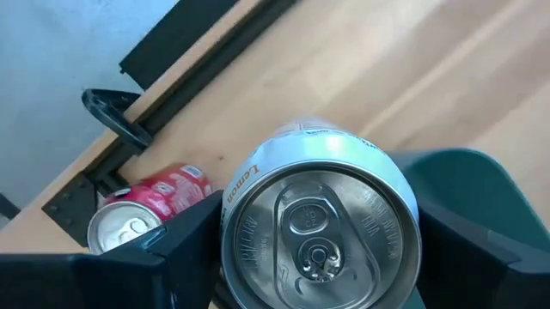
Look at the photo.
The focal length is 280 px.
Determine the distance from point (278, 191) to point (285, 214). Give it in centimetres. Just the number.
0.7
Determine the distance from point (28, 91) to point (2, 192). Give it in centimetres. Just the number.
46.2
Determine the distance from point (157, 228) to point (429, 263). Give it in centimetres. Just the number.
7.8
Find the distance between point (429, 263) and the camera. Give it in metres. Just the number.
0.081
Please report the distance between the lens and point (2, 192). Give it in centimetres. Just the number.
119.2
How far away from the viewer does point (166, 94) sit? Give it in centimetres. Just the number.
28.7
